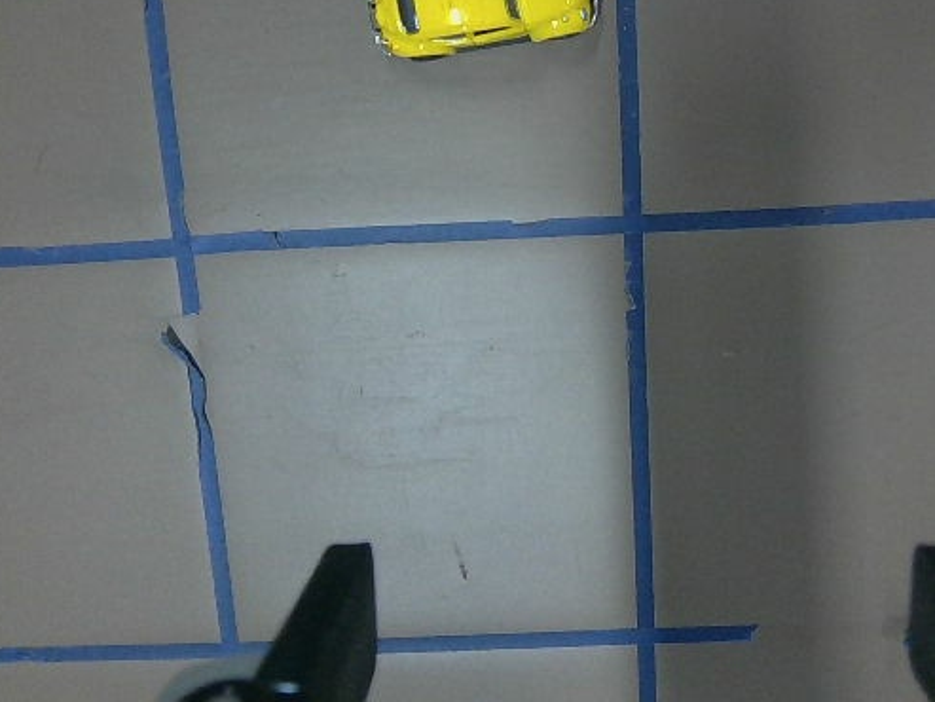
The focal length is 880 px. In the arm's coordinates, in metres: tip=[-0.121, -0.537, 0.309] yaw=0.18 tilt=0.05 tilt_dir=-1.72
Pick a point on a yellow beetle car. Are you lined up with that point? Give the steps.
Yellow beetle car: pixel (435, 8)
Going straight down, the gripper lands at: (602, 265)
Offset right in the picture ≈ -0.081 m
Offset up in the picture ≈ 0.132 m
Picture right, in the arm's axes = (cos(yaw), sin(yaw)) = (cos(0.18), sin(0.18)) = (0.984, 0.179)
Picture up, in the arm's axes = (-sin(yaw), cos(yaw)) = (-0.179, 0.984)
Move = offset right × picture right + offset up × picture up = -0.081 × (0.984, 0.179) + 0.132 × (-0.179, 0.984) = (-0.103, 0.115) m
Goal = tip + move = (-0.121, -0.537) + (-0.103, 0.115) = (-0.224, -0.422) m
Distance to move = √((-0.103)² + 0.115²) = 0.154 m
Lined up (within 0.02 m)? 0.154 ≥ 0.02, so no
